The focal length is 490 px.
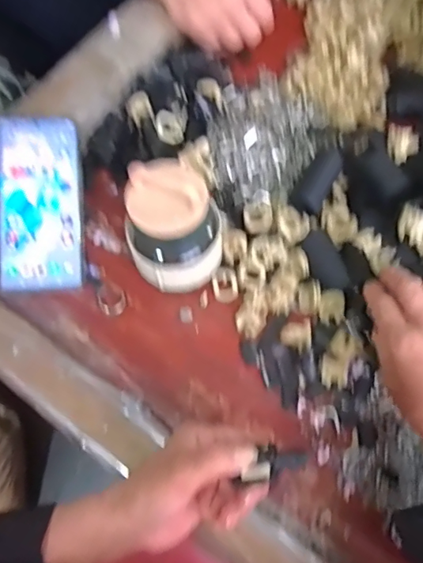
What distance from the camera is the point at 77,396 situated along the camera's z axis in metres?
0.40

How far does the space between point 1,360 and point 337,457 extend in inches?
11.40

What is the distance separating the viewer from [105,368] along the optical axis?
0.42 m

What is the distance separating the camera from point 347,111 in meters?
0.50

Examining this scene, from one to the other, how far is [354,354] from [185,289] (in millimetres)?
154

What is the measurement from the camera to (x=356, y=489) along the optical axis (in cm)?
37.9

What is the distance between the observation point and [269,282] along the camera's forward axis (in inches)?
17.21

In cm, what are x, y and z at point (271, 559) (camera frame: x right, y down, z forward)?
(4.4, 20.1, 35.1)

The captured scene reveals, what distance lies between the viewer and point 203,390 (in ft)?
1.36

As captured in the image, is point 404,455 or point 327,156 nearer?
point 404,455

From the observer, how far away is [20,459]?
0.91 metres

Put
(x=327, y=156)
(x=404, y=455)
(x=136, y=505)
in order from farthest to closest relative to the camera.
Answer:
(x=327, y=156), (x=404, y=455), (x=136, y=505)

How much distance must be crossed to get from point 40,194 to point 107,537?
29.3cm

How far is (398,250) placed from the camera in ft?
1.37

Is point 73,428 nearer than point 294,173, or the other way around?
point 73,428

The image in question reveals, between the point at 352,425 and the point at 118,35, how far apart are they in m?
0.45

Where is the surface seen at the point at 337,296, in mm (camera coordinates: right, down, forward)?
(107, 12, 414)

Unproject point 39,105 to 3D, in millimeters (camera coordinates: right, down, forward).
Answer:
(-170, -175, 486)

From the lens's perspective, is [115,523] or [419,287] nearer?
[115,523]

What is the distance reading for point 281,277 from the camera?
43.7 cm

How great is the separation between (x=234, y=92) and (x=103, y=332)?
0.27 meters

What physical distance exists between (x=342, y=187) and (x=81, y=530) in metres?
0.35

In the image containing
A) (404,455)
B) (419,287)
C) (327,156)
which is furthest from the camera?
(327,156)
